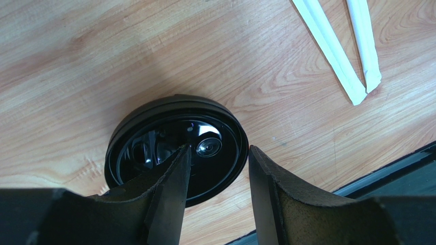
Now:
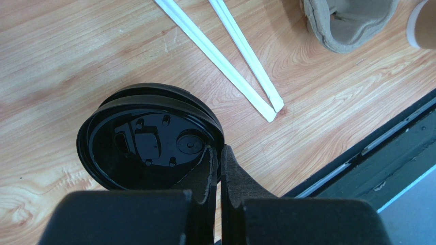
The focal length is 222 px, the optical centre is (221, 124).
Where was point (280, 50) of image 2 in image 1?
out of view
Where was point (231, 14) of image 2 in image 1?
out of view
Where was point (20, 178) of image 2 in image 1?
[34, 166]
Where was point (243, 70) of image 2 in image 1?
[340, 29]
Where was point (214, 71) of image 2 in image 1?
[299, 30]
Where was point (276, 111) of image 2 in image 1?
[367, 90]
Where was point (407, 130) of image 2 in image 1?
out of view
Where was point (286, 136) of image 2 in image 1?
[368, 123]
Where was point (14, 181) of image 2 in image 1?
[27, 169]
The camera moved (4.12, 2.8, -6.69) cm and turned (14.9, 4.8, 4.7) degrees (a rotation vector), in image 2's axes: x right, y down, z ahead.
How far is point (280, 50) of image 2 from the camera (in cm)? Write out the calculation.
Match in image 1: out of view, so can't triangulate
Depth ≈ 24.6 cm
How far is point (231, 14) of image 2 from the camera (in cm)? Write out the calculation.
Match in image 1: out of view, so can't triangulate
Depth ≈ 21.6 cm
